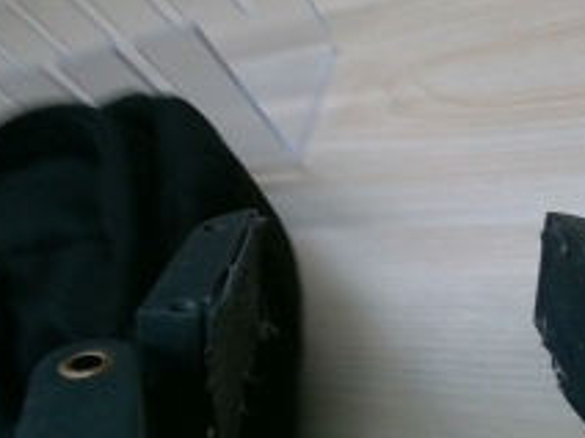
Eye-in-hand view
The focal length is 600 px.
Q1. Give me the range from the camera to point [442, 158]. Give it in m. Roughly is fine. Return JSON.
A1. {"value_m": 0.20}

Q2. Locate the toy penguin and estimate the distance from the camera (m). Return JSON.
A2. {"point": null, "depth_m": null}

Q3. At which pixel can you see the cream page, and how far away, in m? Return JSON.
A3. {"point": null, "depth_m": null}

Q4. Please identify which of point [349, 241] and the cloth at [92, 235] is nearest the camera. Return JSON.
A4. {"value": "cloth at [92, 235]"}

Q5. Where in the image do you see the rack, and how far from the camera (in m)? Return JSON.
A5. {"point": [106, 64], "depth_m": 0.21}

